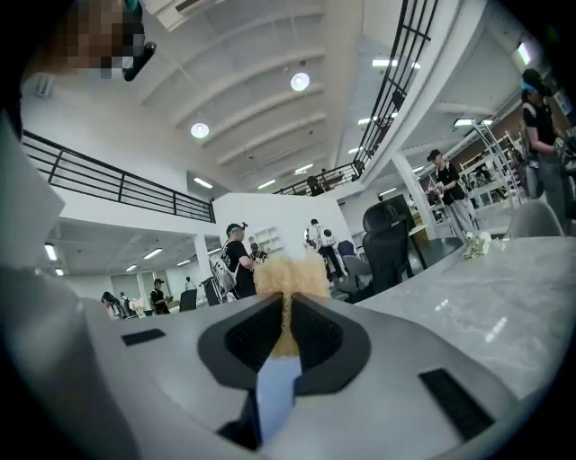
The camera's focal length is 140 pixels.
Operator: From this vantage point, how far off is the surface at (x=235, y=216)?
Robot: approximately 4075 mm
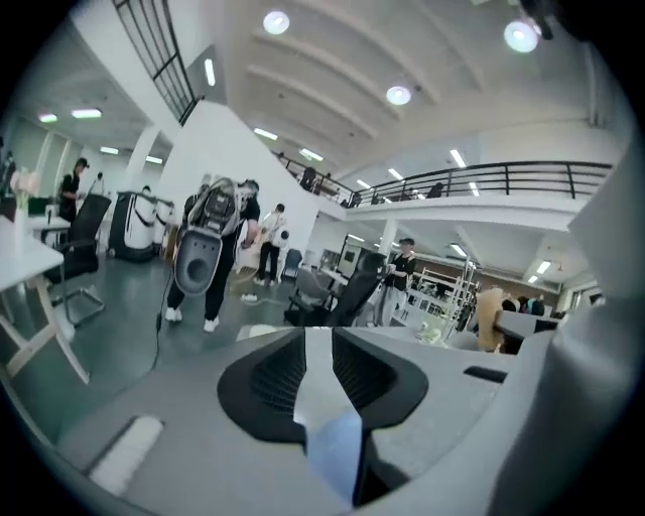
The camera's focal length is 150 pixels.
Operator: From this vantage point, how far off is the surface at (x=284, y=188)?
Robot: approximately 3435 mm
